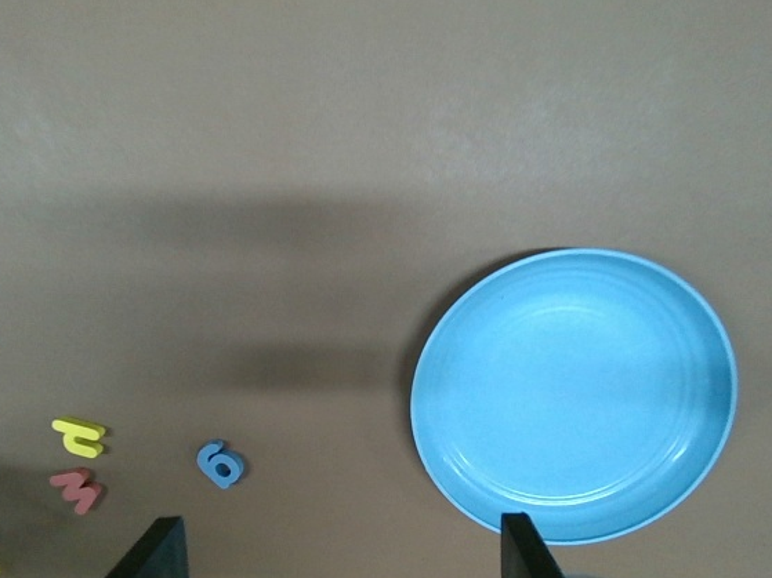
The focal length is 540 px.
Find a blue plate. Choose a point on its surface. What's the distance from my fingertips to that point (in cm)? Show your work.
Where the fingertips would meet: pixel (344, 522), depth: about 16.4 cm
Blue plate: pixel (575, 388), depth: about 34.5 cm
Ahead = object depth - fingertip depth = 34.5 - 16.4 = 18.1 cm
Right of the fingertips: about 13.7 cm
Down from the fingertips: about -2.0 cm
Straight-line distance = sqrt(ahead^2 + right^2 + down^2) = sqrt(18.1^2 + 13.7^2 + (-2.0)^2) = 22.8 cm
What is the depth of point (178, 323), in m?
0.354
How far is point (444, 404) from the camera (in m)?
0.349
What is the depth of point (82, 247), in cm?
34.4
